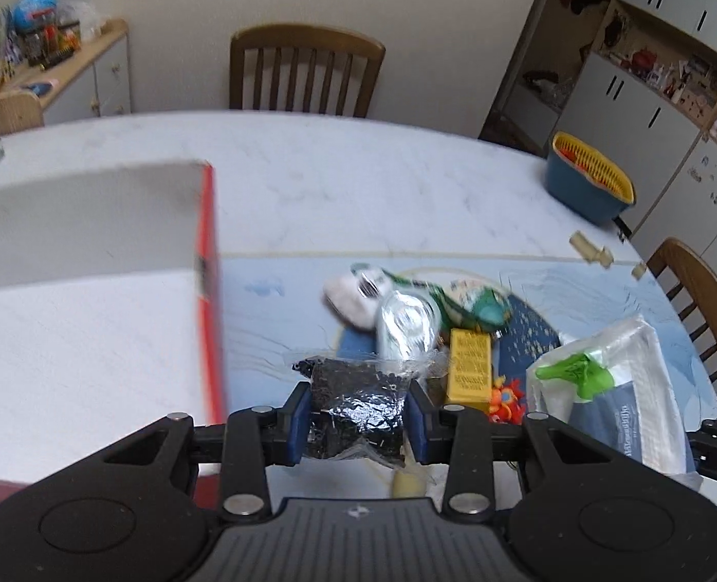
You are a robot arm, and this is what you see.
(1) Tell me how far into the scene the silver foil pouch @ column 408, row 327 sits, measured from the camera. Answer in cm.
Solution: ~29.4cm
(2) Estimate how far from the lens the teal toy @ column 488, row 309 is. Answer in cm.
Solution: ~29.5cm
(3) Tell me the distance from the camera to the yellow block @ column 470, row 365. Answer in cm.
Solution: ~27.0cm
(4) how far away is pixel column 80, row 231 from the camera in this shot
Answer in cm.
Solution: ~25.0cm
(5) Find the depth of the white table @ column 362, row 178. Answer in cm.
Solution: ~46.7cm
